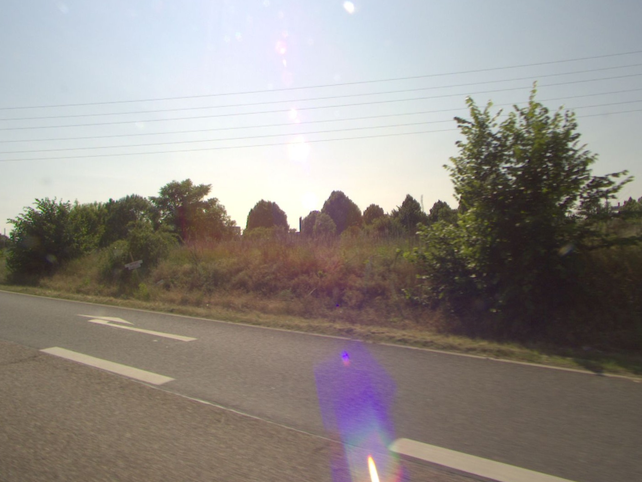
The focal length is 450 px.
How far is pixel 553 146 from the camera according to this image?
27.7ft

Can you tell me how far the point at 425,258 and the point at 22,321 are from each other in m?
8.71

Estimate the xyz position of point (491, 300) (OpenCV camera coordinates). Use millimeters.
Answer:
(3446, 1154, 9013)

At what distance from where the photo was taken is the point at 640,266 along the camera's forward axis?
8.91 meters

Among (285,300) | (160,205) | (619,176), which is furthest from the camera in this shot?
(160,205)

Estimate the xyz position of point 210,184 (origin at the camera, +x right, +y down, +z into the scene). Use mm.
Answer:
(-15462, -7628, 62931)

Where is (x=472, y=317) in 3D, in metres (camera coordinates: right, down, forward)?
(3.10, 1.51, 9.09)

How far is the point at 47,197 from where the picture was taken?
24.6 metres

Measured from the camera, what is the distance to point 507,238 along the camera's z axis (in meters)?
8.78

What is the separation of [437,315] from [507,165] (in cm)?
337

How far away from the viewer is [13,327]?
8.72 meters

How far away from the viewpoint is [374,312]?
10.2 metres

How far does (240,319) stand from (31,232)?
19299 millimetres

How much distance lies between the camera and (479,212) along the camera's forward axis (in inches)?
344

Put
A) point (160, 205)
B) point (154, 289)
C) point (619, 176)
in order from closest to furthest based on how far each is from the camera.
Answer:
point (619, 176) < point (154, 289) < point (160, 205)

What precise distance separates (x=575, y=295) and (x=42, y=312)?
1170 centimetres

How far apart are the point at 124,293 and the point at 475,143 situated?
13075 millimetres

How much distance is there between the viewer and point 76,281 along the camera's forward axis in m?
19.5

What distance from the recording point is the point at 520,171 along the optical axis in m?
8.48

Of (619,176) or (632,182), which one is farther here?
(619,176)

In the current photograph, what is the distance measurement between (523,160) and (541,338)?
327 centimetres

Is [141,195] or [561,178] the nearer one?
[561,178]

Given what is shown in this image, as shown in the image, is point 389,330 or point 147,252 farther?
point 147,252
